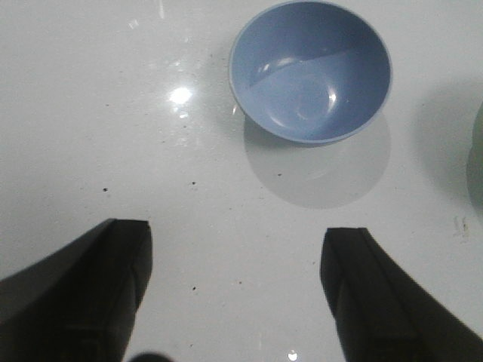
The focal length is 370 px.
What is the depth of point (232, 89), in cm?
29.7
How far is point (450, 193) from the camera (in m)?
0.326
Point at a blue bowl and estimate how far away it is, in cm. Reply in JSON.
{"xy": [311, 65], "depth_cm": 36.1}
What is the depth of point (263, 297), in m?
0.301
